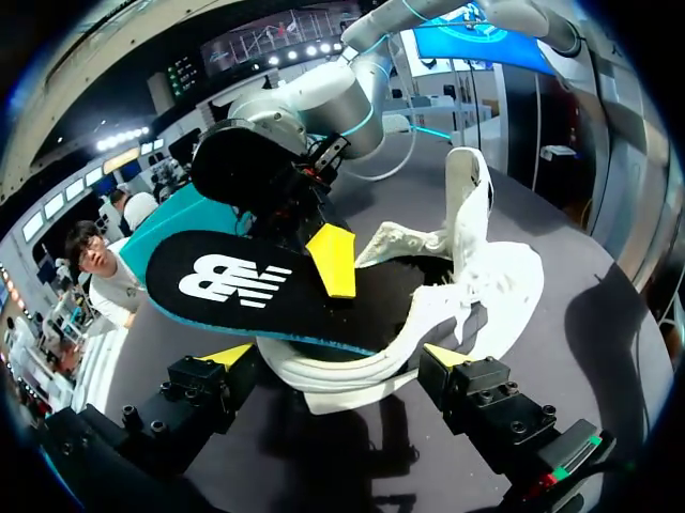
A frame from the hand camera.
Checking point (462,300) against point (180,369), the one with less depth is point (180,369).
From the lens, the insole near (236,284) is about 9 centimeters away.
Of point (238,86) and point (399,175), the camera is farther from point (238,86).
